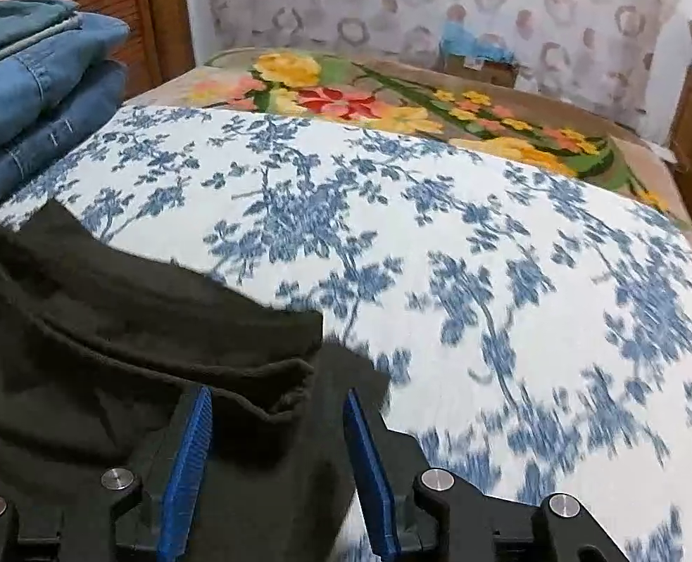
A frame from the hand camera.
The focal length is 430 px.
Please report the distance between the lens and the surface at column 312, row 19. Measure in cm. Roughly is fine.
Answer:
180 cm
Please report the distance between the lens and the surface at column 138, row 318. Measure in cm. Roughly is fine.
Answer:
16 cm
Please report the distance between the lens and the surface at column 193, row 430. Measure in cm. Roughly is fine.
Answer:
9 cm
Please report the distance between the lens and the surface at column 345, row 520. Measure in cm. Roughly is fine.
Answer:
14 cm
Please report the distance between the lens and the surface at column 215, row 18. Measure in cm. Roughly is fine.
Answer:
190 cm
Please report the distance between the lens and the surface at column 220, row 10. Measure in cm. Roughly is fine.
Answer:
187 cm
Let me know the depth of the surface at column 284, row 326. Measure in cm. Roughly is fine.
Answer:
16 cm
